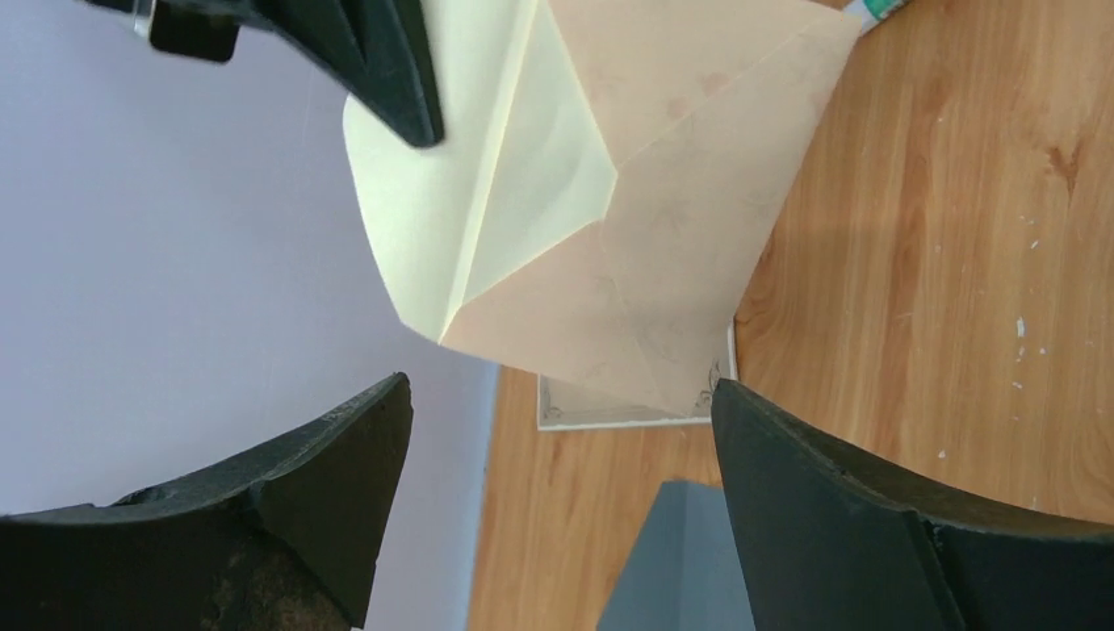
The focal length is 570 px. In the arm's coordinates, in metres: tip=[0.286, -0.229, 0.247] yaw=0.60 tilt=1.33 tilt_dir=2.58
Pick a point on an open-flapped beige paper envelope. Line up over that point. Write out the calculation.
Open-flapped beige paper envelope: at (570, 229)
Going straight down, the gripper lands at: (969, 414)
Offset right in the image ≈ -0.041 m
Offset up in the image ≈ 0.063 m
Image right, in the arm's axes = (cos(yaw), sin(yaw)) = (cos(0.60), sin(0.60)) = (0.825, 0.565)
Image up, in the arm's axes = (-sin(yaw), cos(yaw)) = (-0.565, 0.825)
Move = offset right · image right + offset up · image up = -0.041 · (0.825, 0.565) + 0.063 · (-0.565, 0.825) = (-0.069, 0.029) m
New position = tip + move = (0.286, -0.229) + (-0.069, 0.029) = (0.217, -0.200) m
Distance to move = √((-0.069)² + 0.029²) = 0.075 m
Lined up before the move (within 0.02 m)? 0.075 ≥ 0.02, so no
